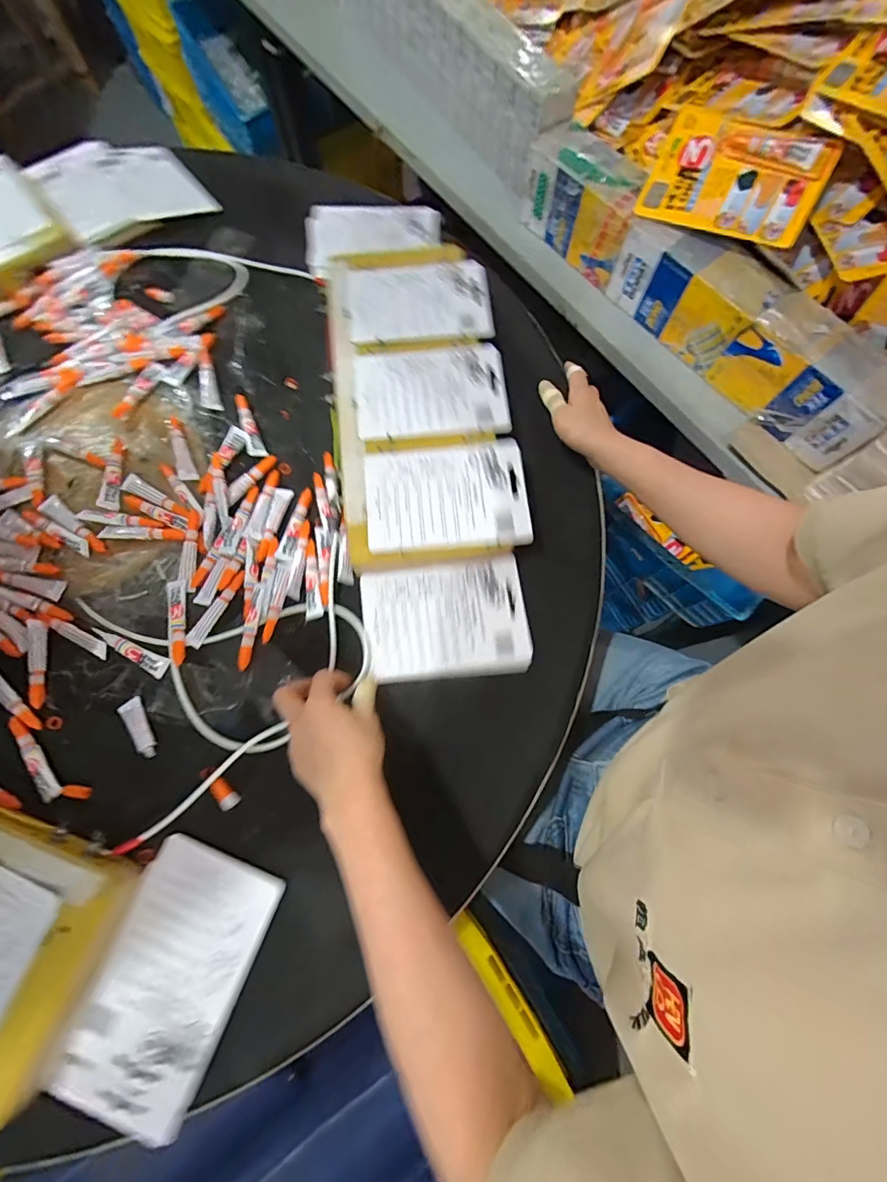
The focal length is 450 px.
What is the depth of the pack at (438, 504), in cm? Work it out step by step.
Edge pixels: (365, 509), (526, 491)
Physical span ≈ 16.7 cm
Apparent span = √((526 - 365)² + (509 - 491)²) = 162 px
Depth = focal length × physical span / apparent span = 450 × 16.7 / 162 = 46.4 cm
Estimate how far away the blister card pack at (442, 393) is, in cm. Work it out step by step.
Edge pixels: (355, 402), (506, 388)
Physical span ≈ 16.9 cm
Apparent span = √((506 - 355)² + (402 - 388)²) = 152 px
Depth = focal length × physical span / apparent span = 450 × 16.9 / 152 = 50.0 cm
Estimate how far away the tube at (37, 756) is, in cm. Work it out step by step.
Edge pixels: (11, 717), (55, 799)
Physical span ≈ 8.7 cm
Apparent span = √((55 - 11)² + (799 - 717)²) = 93 px
Depth = focal length × physical span / apparent span = 450 × 8.7 / 93 = 42.1 cm
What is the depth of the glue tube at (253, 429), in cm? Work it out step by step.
Edge pixels: (236, 394), (259, 457)
Physical span ≈ 8.0 cm
Apparent span = √((259 - 236)² + (457 - 394)²) = 67 px
Depth = focal length × physical span / apparent span = 450 × 8.0 / 67 = 53.7 cm
